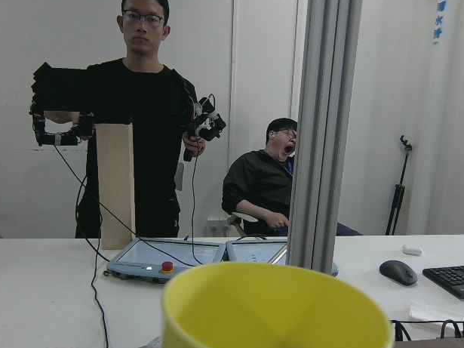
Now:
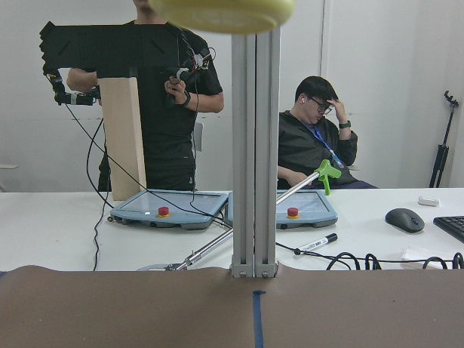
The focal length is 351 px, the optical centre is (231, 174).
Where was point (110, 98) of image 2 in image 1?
[106, 145]
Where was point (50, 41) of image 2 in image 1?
[44, 82]
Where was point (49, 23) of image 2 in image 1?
[45, 64]
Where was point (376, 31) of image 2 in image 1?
hidden
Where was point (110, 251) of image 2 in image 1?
[116, 315]
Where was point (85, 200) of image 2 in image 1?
[71, 248]
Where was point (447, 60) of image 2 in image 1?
[403, 107]
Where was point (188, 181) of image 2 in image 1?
[173, 224]
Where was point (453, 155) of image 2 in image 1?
[411, 194]
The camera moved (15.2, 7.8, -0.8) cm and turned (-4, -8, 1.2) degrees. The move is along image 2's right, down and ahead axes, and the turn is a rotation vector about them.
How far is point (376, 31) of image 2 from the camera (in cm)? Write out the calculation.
Same point in image 1: hidden, so can't triangulate
Depth by eye ≈ 236.5 cm
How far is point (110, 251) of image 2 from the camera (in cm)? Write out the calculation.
Same point in image 1: (116, 315)
Lens distortion: small
Corrected for the turn = (116, 315) rotated by (4, 8, -1.2) degrees = (173, 285)
Parallax in x = 173 - 110 = 63 px
Pixels from centre = 173 - 231 = -58 px
Depth = (focal length * move right - pixels from centre * move ahead) / parallax = (351 * 15.2 - (-58) * (-0.8)) / 63 = (5335.2 - 46.4) / 63 = 5288.8 / 63 = 83.9 cm
